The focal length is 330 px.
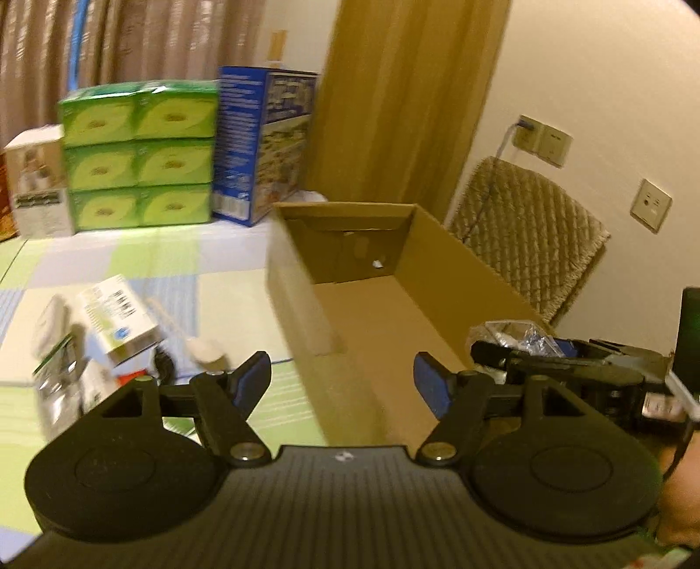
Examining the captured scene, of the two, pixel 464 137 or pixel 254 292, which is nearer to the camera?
pixel 254 292

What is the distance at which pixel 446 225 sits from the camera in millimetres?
996

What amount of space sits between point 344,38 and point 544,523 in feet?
2.448

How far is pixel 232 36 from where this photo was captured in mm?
1051

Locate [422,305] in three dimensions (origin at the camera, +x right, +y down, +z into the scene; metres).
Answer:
(0.114, 0.039, 0.470)

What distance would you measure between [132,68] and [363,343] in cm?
139.4

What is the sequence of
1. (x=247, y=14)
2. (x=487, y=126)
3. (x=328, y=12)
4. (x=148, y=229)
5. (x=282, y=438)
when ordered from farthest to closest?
(x=247, y=14) → (x=487, y=126) → (x=328, y=12) → (x=148, y=229) → (x=282, y=438)

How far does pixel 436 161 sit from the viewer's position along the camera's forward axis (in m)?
0.869

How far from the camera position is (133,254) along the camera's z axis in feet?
1.424

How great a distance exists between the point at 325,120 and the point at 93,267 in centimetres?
53.9

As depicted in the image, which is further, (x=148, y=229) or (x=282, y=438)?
(x=148, y=229)

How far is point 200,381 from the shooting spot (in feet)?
0.297

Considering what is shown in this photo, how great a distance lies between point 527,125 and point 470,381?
0.852 m

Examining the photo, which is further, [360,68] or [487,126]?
[487,126]

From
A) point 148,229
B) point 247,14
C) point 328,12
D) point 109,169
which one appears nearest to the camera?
point 109,169

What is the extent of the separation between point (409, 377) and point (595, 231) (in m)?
0.533

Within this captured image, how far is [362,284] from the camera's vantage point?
49.5cm

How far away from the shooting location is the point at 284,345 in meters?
0.371

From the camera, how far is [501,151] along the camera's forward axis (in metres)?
0.787

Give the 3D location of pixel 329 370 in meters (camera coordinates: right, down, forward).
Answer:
(-0.012, 0.071, 0.246)

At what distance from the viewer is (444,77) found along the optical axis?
27.60 inches

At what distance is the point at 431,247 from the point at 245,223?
1.061 ft

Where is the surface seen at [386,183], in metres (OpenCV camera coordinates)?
(0.111, -0.252, 0.836)
